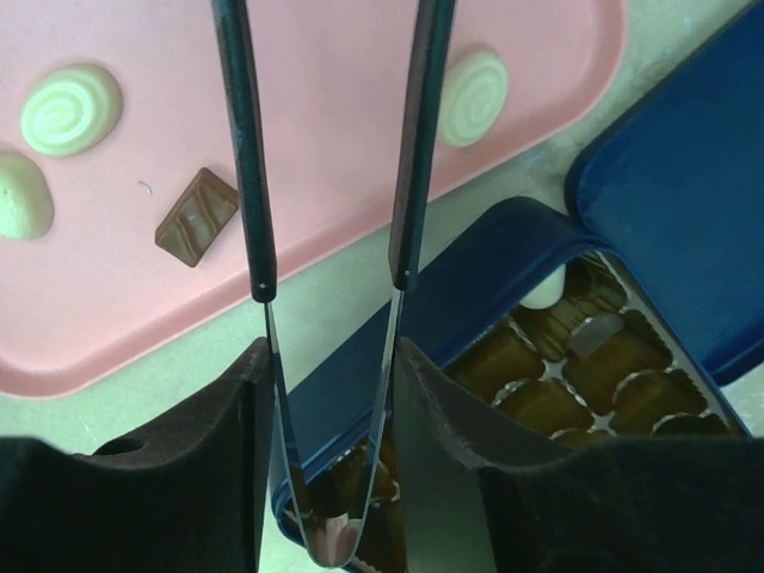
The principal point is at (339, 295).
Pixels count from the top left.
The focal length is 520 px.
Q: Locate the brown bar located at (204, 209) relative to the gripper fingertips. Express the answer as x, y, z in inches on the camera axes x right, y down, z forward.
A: (-2.0, -1.9, 2.0)
